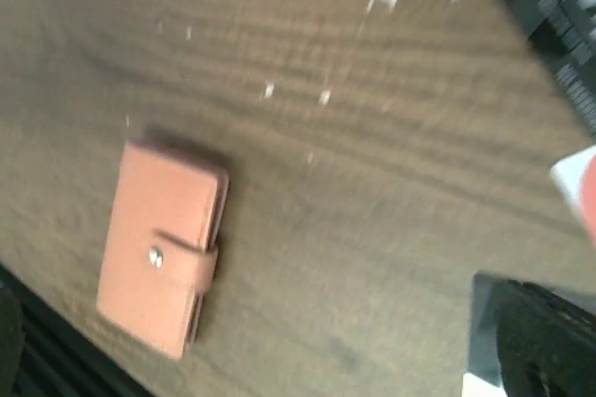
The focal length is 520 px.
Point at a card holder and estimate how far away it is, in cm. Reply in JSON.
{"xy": [161, 255], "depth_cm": 28.0}
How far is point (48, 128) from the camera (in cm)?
38.6
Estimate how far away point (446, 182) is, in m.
0.212
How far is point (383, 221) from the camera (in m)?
0.228
